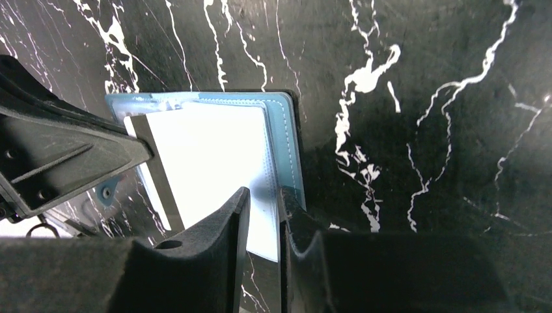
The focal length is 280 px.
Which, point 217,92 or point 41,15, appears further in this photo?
point 41,15

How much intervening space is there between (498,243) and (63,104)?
0.25 metres

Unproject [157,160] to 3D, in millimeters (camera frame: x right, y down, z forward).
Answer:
(-81, 0, 191)

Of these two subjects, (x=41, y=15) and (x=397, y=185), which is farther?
(x=41, y=15)

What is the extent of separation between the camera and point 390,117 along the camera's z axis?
0.10m

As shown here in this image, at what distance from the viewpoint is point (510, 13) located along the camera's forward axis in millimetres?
74

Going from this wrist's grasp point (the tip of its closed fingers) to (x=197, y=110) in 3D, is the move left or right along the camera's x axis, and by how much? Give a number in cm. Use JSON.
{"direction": "left", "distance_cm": 3.5}

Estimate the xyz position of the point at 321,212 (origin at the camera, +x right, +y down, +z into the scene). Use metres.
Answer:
(0.023, 0.027, 0.147)

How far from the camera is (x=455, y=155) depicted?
0.321 ft

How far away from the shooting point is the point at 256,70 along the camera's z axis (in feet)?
0.42

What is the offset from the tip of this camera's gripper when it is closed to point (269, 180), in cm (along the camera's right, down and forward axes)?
(0.4, -0.7, 0.1)

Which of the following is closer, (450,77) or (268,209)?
(450,77)

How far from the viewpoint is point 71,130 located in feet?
0.56

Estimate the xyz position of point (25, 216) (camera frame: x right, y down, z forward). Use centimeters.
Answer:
(-15.7, 3.5, 17.4)

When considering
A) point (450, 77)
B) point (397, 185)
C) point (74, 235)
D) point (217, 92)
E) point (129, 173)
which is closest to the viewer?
point (450, 77)

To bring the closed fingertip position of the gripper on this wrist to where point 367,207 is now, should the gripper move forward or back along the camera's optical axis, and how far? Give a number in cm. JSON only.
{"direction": "back", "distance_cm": 2.0}

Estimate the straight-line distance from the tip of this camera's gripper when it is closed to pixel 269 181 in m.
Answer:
0.007

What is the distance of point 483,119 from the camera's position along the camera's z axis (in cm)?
8.9

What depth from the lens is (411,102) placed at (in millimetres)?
98

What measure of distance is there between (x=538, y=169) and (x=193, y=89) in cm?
15.4

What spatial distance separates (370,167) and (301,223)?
0.147 feet

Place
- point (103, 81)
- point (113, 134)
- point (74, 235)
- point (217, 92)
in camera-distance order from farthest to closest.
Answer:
1. point (74, 235)
2. point (103, 81)
3. point (113, 134)
4. point (217, 92)

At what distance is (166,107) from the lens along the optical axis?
16.9 cm

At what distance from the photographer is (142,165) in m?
0.20

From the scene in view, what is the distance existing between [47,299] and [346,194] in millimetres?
118

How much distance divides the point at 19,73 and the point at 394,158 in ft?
0.78

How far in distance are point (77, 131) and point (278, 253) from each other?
14.5cm
